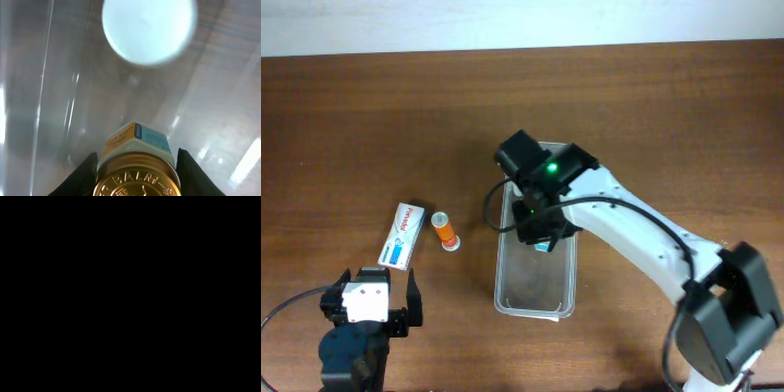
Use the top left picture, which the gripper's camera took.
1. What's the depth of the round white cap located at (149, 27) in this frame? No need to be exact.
about 6 inches
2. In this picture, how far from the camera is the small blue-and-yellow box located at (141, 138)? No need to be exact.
about 3 inches
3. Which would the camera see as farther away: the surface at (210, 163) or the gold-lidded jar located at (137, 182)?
the surface at (210, 163)
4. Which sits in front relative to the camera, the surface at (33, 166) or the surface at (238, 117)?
the surface at (238, 117)
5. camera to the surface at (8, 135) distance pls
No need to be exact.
about 9 inches
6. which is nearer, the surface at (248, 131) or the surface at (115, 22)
the surface at (115, 22)
